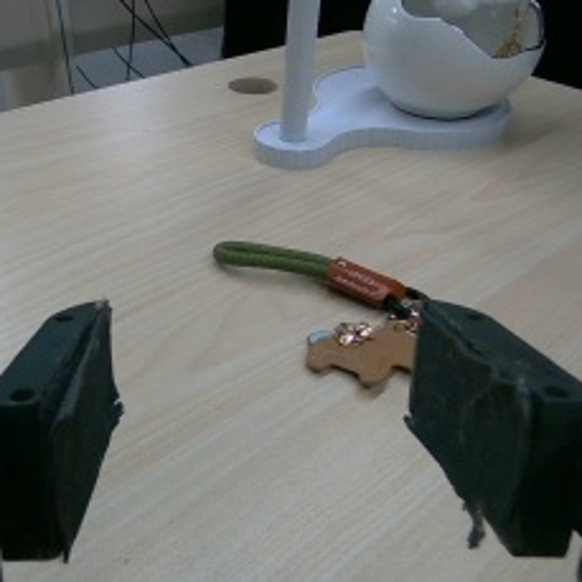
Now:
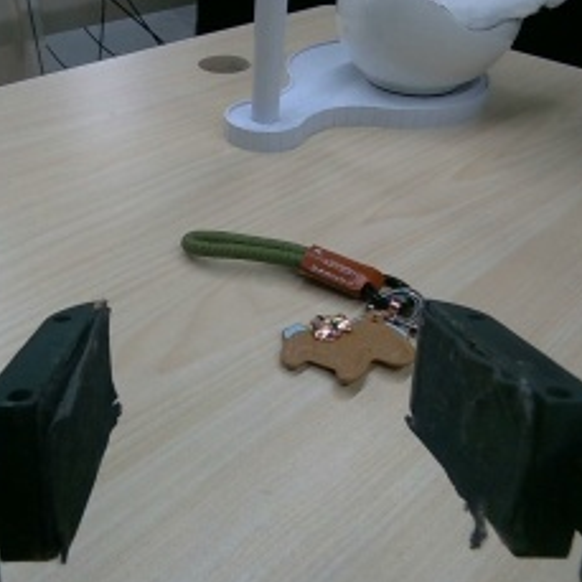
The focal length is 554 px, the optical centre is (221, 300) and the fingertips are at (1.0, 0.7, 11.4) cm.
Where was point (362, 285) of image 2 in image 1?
[384, 296]
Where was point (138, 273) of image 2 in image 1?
[171, 279]
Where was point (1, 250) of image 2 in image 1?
[42, 256]
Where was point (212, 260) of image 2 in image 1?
[241, 269]
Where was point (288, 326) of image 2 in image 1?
[314, 332]
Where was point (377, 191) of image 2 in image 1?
[399, 209]
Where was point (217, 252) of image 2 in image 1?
[247, 262]
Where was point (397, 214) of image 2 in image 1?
[419, 231]
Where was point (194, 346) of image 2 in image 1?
[224, 349]
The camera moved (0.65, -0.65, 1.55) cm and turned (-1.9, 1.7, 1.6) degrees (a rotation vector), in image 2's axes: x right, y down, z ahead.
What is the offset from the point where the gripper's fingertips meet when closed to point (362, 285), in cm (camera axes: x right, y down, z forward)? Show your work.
Match in image 1: (384, 296)
Lens distortion: small
Corrected for the turn = (384, 296) rotated by (1.9, -1.7, -1.6) degrees = (366, 273)
Shift in y = 273 - 285 = -12 px
Pixels from centre = 273 - 300 = -27 px
Depth = (focal length × move down - pixels from centre × move ahead) / shift = (554 × (-0.65) - (-27) × 1.55) / (-12) = (-360.1 - (-41.85)) / (-12) = -318.25 / (-12) = 26.5 cm
Right of the camera = (x - centre x) × depth / focal length = (362 - 221) × 26.5 / 554 = 6.7 cm
Down from the camera = (y - centre y) × depth / focal length = (285 - 300) × 26.5 / 554 = -0.7 cm
From the fingertips = (right, down, depth) - fingertips = (6.7, -0.7, 26.5) - (1.0, 0.7, 11.4) = (5.7, -1.4, 15.1) cm
Is that point where the fingertips would close? no
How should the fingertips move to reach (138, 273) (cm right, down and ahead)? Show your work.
Match in image 1: (171, 279)
Lens distortion: small, but there's too little parallax to triangulate reliably
Depth by eye ≈ 28.3 cm
Right of the camera = (x - centre x) × depth / focal length = (138 - 221) × 28.3 / 554 = -4.2 cm
Down from the camera = (y - centre y) × depth / focal length = (273 - 300) × 28.3 / 554 = -1.4 cm
From the fingertips = (right, down, depth) - fingertips = (-4.2, -1.4, 28.3) - (1.0, 0.7, 11.4) = (-5.2, -2.1, 16.9) cm
Is that point where the fingertips would close? no
